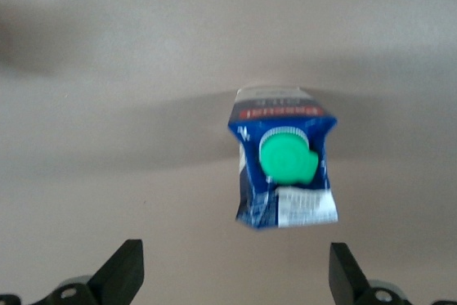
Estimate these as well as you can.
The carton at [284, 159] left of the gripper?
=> Nope.
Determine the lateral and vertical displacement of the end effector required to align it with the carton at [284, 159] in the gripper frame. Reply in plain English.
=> The alignment correction needed for the carton at [284, 159] in gripper coordinates is 1.1 in right and 1.8 in up.
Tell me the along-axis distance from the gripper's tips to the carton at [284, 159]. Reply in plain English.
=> In the pointing direction, the distance still to close between the jaws and the carton at [284, 159] is 1.8 in.
